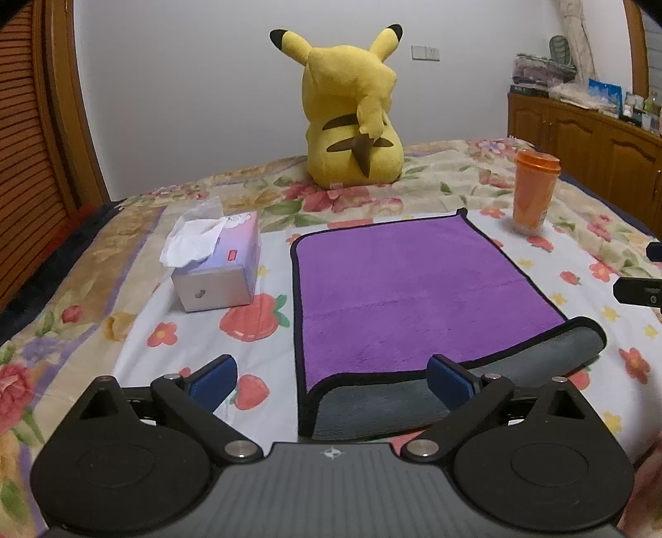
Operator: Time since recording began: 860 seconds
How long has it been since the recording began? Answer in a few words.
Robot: 860 seconds
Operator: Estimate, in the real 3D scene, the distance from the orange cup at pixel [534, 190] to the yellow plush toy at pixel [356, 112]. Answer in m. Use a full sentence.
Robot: The direct distance between the orange cup at pixel [534, 190] and the yellow plush toy at pixel [356, 112] works out to 0.402 m.
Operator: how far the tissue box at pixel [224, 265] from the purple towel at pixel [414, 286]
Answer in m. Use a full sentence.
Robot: The estimated distance from the purple towel at pixel [414, 286] to the tissue box at pixel [224, 265] is 0.219 m.
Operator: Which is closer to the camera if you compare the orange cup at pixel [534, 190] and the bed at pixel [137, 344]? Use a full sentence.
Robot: Between the orange cup at pixel [534, 190] and the bed at pixel [137, 344], the one closer to the camera is the bed.
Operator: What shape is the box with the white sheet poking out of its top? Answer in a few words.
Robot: A rectangular box
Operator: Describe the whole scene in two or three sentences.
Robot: A bed with a floral cover has a purple cloth with black edging laid out on it, with one end folded over to show a grey underside. A tissue box sits to the left of the cloth, an orange cup to the right, and a yellow plush toy behind it against a pale wall. Black gripper fingers with blue pads show at the bottom of the picture, and there are wooden cabinets at the back right.
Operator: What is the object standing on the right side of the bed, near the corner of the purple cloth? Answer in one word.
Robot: Cup
